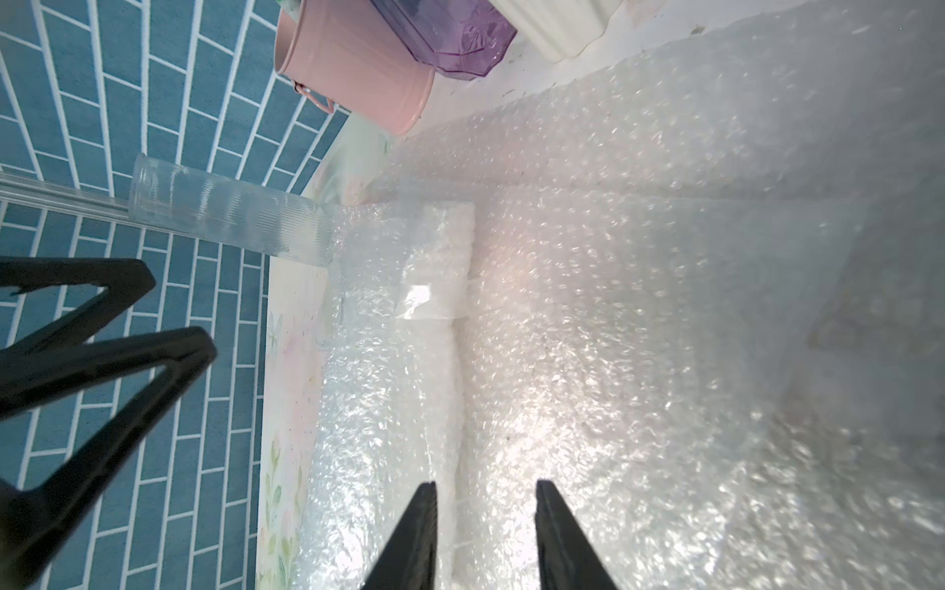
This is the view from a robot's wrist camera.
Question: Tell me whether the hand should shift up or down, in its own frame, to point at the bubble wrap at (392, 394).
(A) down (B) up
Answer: A

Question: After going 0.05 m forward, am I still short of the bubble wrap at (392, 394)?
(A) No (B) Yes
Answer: B

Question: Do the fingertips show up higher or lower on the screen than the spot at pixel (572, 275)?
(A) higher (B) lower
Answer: B

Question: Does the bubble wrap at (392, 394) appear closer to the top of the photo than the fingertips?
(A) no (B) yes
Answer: B

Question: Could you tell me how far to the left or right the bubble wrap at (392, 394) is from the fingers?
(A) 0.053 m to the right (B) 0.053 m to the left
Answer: B

